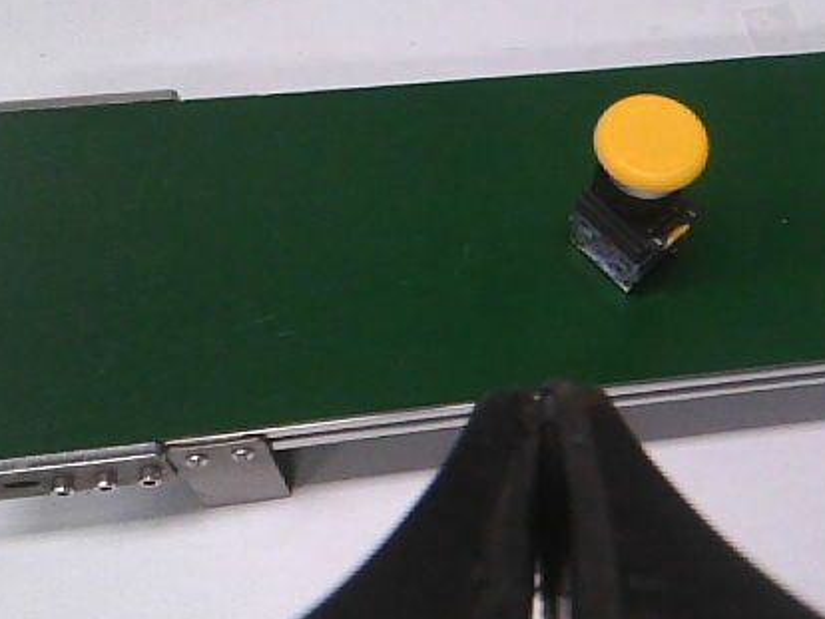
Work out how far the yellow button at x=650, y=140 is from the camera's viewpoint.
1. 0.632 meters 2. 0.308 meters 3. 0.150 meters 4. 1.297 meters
2.
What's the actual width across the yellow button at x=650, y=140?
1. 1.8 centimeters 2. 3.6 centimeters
2.
